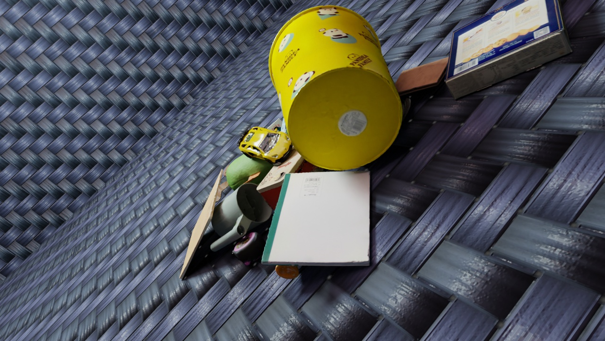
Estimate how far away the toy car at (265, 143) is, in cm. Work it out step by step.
Opposite edges: (239, 139), (290, 153)
Physical size ≈ 10.7 cm
Size in pixels = sqrt((290 - 239)^2 + (153 - 139)^2) = 53 px
Focal length ≈ 430 px
Depth = focal length * physical size / size in pixels = 430 * 10.7 / 53 = 86.8 cm
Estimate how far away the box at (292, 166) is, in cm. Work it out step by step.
Opposite edges: (269, 205), (318, 167)
Physical size ≈ 12.2 cm
Size in pixels = sqrt((318 - 269)^2 + (205 - 167)^2) = 62 px
Depth = focal length * physical size / size in pixels = 430 * 12.2 / 62 = 84.6 cm
